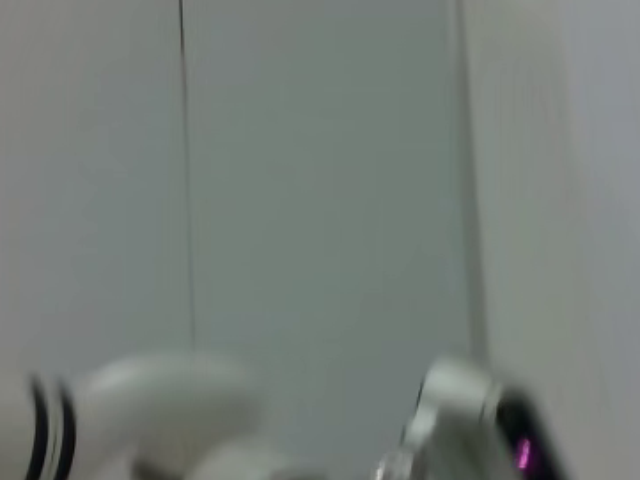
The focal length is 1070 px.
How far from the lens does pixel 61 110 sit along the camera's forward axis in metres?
1.388

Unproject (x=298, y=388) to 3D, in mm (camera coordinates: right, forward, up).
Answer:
(-27, 1341, -187)

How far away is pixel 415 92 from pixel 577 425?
562 millimetres

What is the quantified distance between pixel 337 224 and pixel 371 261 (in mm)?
65

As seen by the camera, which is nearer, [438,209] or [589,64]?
[589,64]

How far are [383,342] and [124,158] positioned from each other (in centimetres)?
40.6

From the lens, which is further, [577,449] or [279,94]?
[279,94]

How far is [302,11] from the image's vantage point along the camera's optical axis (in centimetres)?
144.7

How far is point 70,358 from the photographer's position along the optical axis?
132.5cm

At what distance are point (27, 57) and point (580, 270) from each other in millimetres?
774

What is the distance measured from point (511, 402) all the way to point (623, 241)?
1.746 ft

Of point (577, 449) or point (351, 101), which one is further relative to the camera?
point (351, 101)

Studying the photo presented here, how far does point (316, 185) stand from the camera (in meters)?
1.397

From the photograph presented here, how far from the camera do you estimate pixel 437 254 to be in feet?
4.561

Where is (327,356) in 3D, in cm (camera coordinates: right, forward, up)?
(0.9, 135.1, -14.8)

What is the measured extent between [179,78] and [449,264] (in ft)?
1.398

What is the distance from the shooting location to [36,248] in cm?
134.9

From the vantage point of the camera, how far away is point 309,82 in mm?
1426

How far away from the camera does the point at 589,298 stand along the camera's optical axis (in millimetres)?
998

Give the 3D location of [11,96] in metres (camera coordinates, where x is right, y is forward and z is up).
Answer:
(-0.391, 1.386, 0.182)

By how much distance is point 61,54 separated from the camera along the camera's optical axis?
4.605 ft
